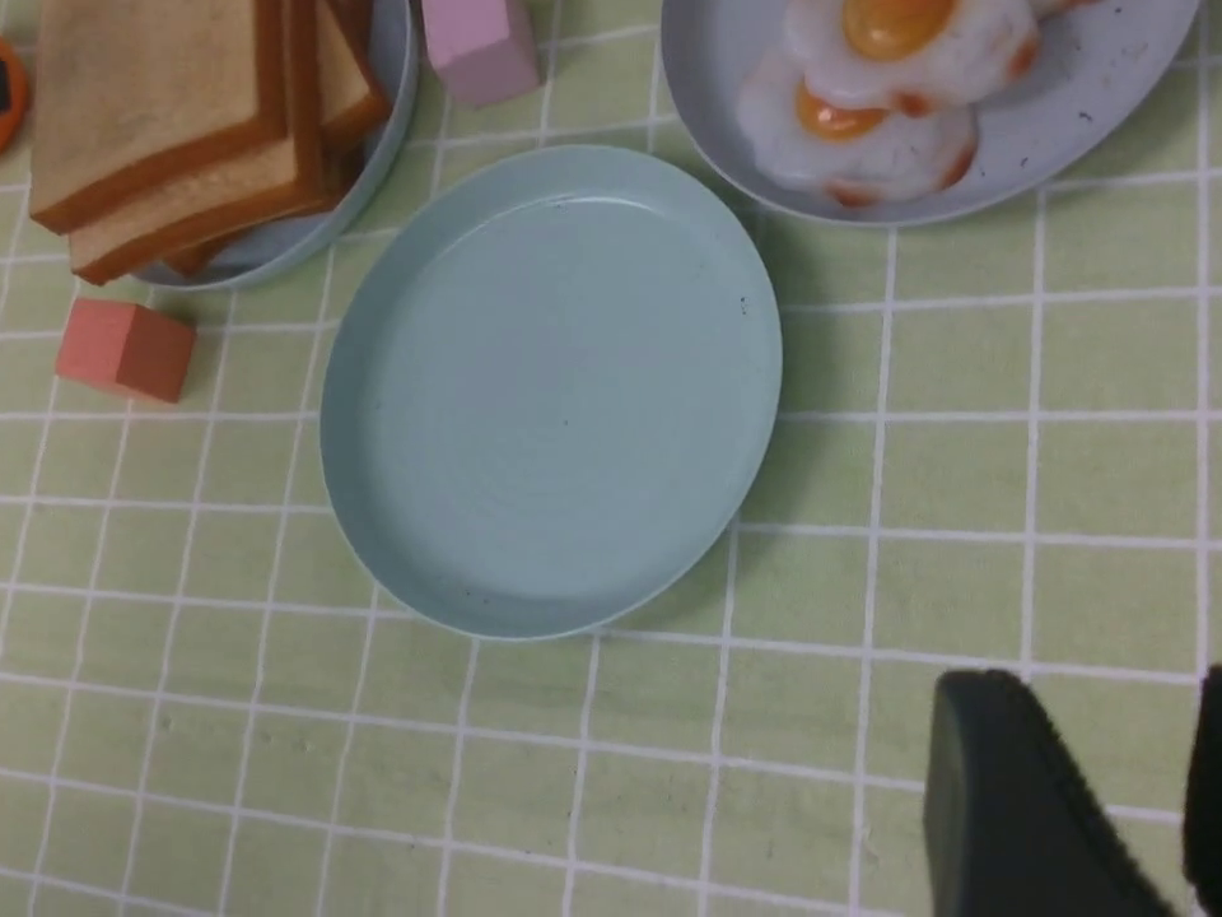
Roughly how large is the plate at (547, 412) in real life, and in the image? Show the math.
Physical size: about 18.5 cm
Edge pixels: (398, 597), (704, 189)
Size in the image = sqrt((704 - 398)^2 + (597 - 189)^2) = 510 px
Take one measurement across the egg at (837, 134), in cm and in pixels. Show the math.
Physical size: about 8.8 cm
Edge pixels: (736, 103), (962, 174)
Size in the image = sqrt((962 - 736)^2 + (174 - 103)^2) = 237 px
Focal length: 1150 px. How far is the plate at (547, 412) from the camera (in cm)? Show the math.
Distance from the camera = focal length * physical size / size in the image = 1150 * 18.5 / 510 = 41.7 cm
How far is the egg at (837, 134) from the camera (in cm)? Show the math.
Distance from the camera = focal length * physical size / size in the image = 1150 * 8.8 / 237 = 42.7 cm
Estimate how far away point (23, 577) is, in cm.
51.6
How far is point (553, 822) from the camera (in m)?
0.397
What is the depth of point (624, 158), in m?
0.424
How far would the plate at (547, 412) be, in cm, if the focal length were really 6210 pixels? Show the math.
Distance from the camera = focal length * physical size / size in the image = 6210 * 18.5 / 510 = 225.3 cm
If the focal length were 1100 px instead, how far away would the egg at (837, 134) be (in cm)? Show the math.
Distance from the camera = focal length * physical size / size in the image = 1100 * 8.8 / 237 = 40.8 cm
